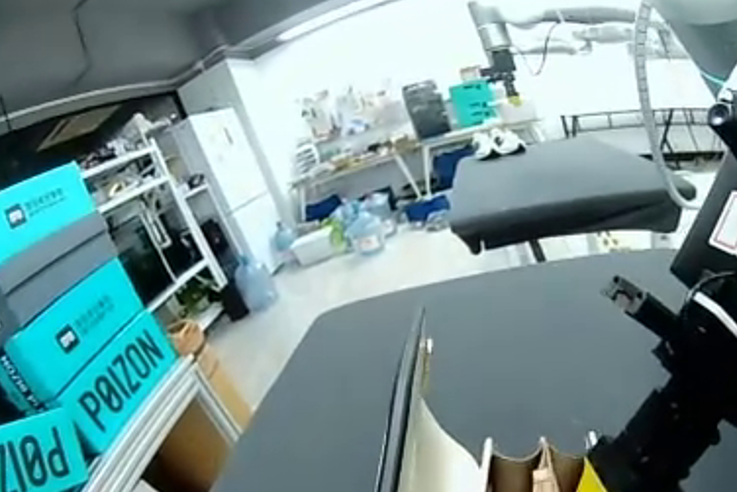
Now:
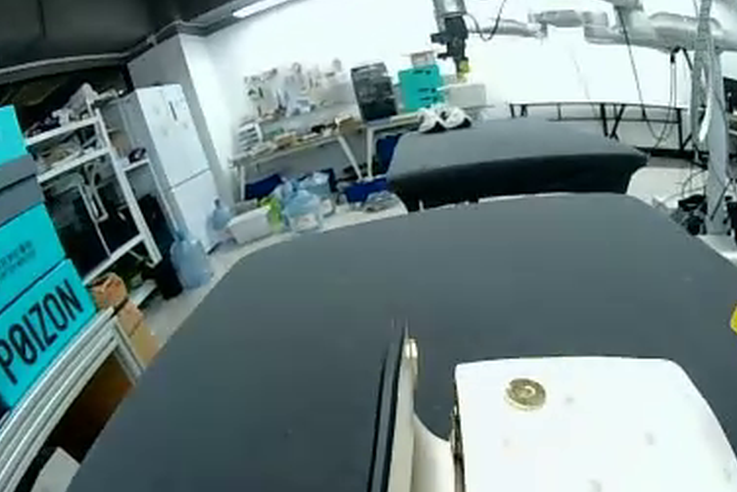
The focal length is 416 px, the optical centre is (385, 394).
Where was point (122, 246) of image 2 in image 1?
[187, 270]
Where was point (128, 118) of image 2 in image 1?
[183, 145]
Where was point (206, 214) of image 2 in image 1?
[269, 236]
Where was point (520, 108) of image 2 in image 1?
[572, 120]
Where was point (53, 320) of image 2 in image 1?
[136, 369]
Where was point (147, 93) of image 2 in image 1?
[201, 119]
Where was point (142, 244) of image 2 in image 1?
[206, 268]
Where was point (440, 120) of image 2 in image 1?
[495, 146]
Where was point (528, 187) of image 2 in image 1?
[584, 228]
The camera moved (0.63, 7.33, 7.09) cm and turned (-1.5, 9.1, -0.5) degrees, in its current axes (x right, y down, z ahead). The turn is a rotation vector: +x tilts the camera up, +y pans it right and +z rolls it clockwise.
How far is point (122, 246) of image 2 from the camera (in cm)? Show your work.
Match in image 1: (187, 270)
Lens distortion: too large to triangulate
Depth by eye ≈ 310.9 cm
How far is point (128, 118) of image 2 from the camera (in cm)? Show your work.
Match in image 1: (183, 145)
Lens distortion: too large to triangulate
Depth by eye ≈ 302.3 cm
